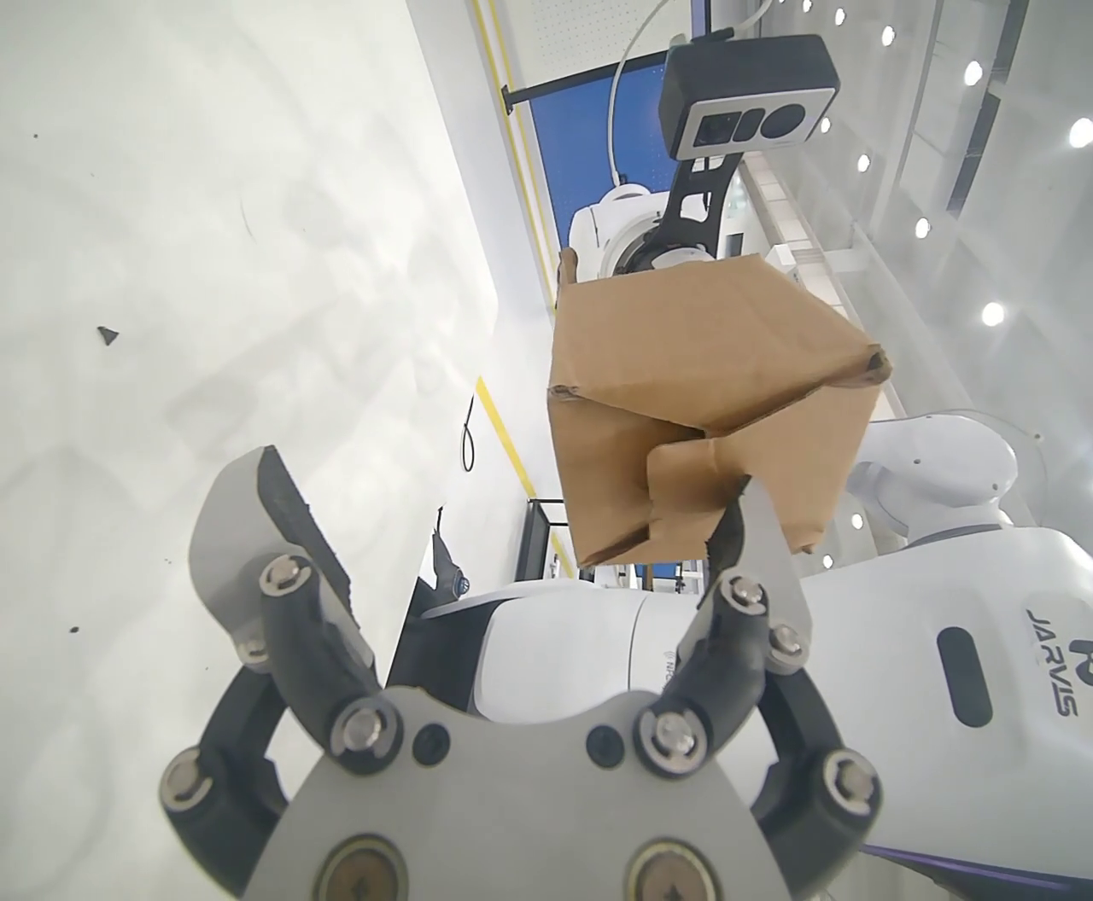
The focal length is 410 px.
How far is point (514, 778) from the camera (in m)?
0.054
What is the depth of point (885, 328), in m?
3.990
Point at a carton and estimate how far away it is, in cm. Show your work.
Location: (692, 376)
Edge pixels: (547, 406), (870, 418)
Apparent span = sqrt((870 - 547)**2 + (418 - 406)**2) = 323 px
Real span ~ 8.6 cm
Depth = focal length * real span / apparent span = 410 * 8.6 / 323 = 10.9 cm
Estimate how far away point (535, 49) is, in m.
2.194
